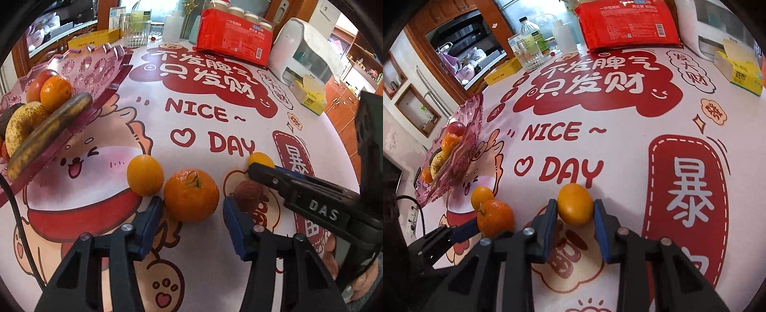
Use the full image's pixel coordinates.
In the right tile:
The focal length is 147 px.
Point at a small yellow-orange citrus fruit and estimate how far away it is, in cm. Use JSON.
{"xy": [576, 204], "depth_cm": 10.8}
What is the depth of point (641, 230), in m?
0.107
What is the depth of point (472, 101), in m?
0.259
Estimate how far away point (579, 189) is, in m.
0.118
